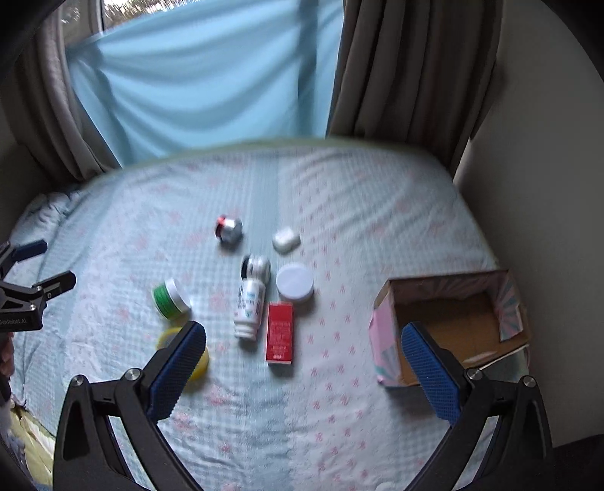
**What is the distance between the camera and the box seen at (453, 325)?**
About 39.0 cm from the camera.

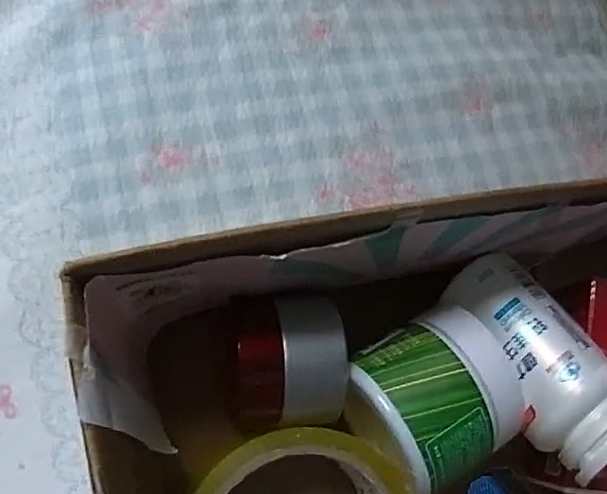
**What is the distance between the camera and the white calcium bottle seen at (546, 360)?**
About 21.7 cm from the camera.

